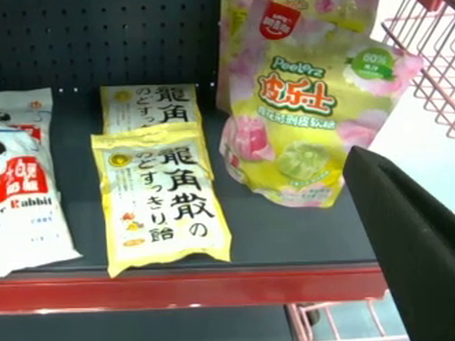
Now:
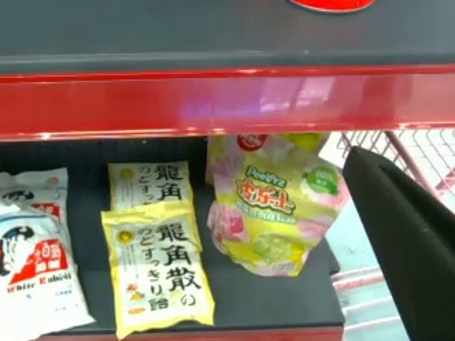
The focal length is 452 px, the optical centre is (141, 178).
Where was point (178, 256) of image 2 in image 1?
[185, 181]
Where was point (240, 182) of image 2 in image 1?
[264, 79]
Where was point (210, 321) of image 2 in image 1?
[226, 255]
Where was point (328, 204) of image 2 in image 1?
[381, 93]
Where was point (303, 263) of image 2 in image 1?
[340, 189]
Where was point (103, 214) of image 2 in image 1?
[93, 137]
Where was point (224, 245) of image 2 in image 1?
[240, 171]
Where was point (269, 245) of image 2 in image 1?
[299, 162]
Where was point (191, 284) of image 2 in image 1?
[201, 211]
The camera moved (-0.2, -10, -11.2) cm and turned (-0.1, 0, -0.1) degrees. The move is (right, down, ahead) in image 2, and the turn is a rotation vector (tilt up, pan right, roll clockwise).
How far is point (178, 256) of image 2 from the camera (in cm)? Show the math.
Same point in image 1: (185, 181)
Lens distortion: small
Without the rotation = (185, 181) rotated by (0.1, 0, 0.1) degrees = (185, 180)
Parallax in y = 180 − 256 = -76 px
Pixels from centre = 180 − 178 = 2 px
Depth = (focal length × move down − pixels from centre × move ahead) / parallax = (452 × (-10) − 2 × (-11.2)) / (-76) = (-4520 − (-22.4)) / (-76) = -4497.6 / (-76) = 59.2 cm
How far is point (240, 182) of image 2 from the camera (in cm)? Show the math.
Same point in image 1: (264, 79)
Lens distortion: small
Without the rotation = (264, 79) rotated by (0.1, 0, 0.1) degrees = (264, 78)
Parallax in y = 78 − 182 = -104 px
Pixels from centre = 78 − 178 = -100 px
Depth = (focal length × move down − pixels from centre × move ahead) / parallax = (452 × (-10) − (-100) × (-11.2)) / (-104) = (-4520 − 1120) / (-104) = -5640 / (-104) = 54.2 cm
